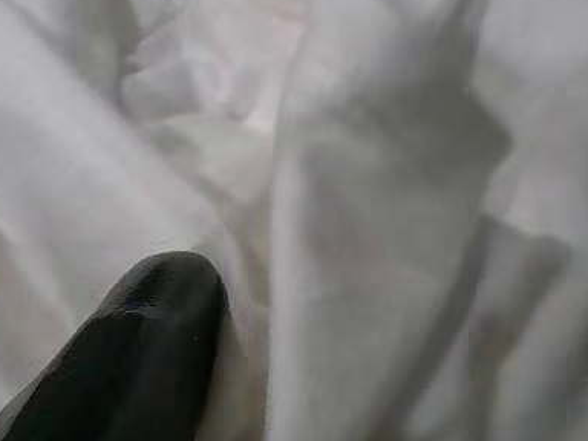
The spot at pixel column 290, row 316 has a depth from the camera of 8 centimetres.
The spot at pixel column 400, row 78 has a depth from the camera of 11 centimetres.
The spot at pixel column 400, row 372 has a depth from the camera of 9 centimetres.
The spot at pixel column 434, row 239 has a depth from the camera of 10 centimetres.
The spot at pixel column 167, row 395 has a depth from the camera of 7 centimetres.
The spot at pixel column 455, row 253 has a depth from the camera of 10 centimetres.
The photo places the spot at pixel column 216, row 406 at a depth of 8 centimetres.
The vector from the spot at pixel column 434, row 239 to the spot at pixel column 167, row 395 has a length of 5 centimetres.
